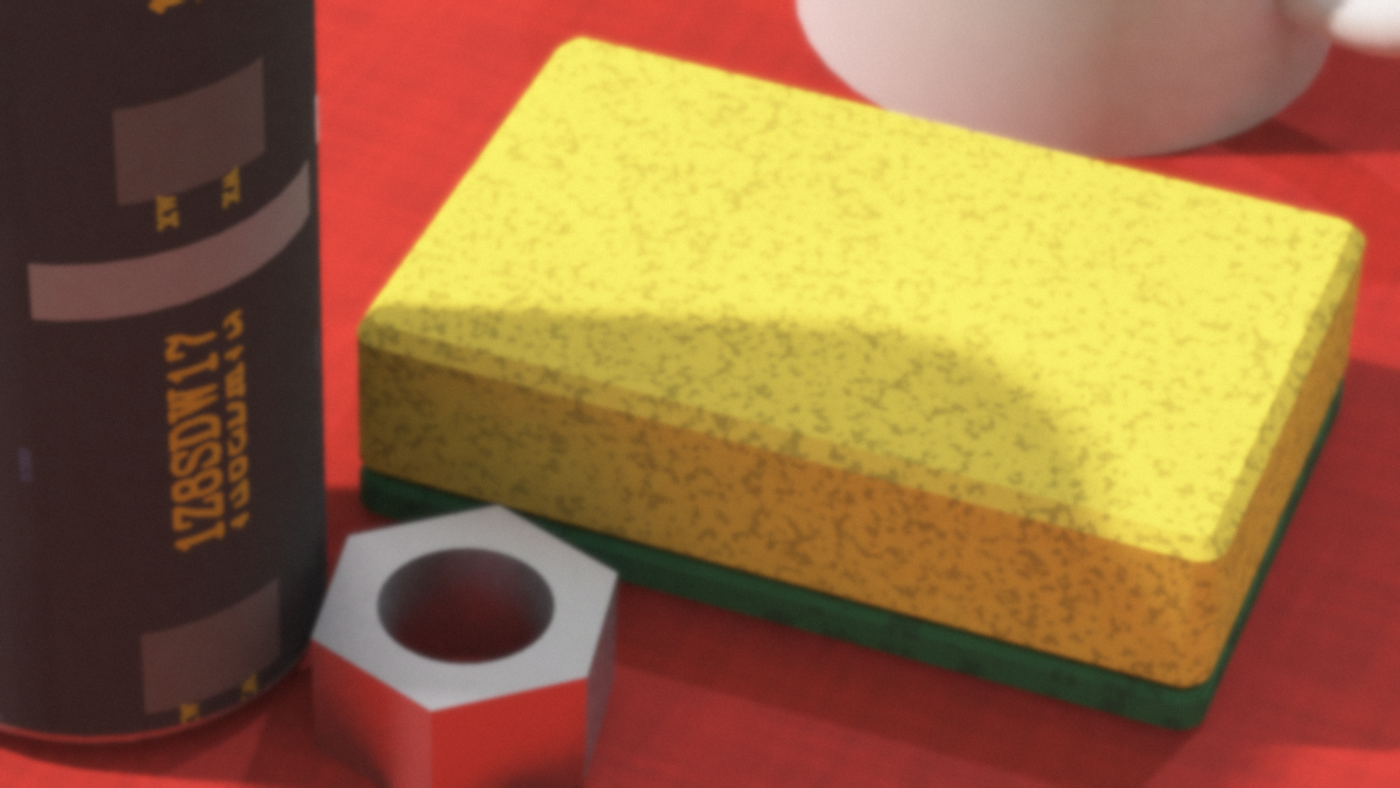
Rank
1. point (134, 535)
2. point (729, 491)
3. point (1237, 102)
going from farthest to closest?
1. point (1237, 102)
2. point (729, 491)
3. point (134, 535)

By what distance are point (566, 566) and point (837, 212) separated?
0.065 metres

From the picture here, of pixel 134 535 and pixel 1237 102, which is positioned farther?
pixel 1237 102

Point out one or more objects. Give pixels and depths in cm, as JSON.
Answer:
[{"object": "sponge", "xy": [867, 376], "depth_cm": 55.9}]

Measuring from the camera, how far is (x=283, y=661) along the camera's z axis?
0.550 metres

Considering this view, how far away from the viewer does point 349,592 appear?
544 millimetres

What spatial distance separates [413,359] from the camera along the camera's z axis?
56.3 centimetres

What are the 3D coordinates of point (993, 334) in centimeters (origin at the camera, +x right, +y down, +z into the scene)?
(3.5, -0.7, 56.7)

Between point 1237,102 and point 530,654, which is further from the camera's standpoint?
point 1237,102

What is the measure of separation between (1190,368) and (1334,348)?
0.096ft

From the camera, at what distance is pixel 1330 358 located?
0.582 m

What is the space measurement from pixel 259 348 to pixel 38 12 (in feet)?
0.182

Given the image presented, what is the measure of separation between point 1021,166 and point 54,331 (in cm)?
14.4

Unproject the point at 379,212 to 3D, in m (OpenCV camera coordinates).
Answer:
(-0.043, -0.024, 0.631)

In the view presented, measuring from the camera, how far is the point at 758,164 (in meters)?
0.593

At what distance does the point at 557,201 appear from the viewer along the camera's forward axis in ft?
1.919

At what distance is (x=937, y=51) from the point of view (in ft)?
2.107

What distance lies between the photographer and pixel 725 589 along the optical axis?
566mm
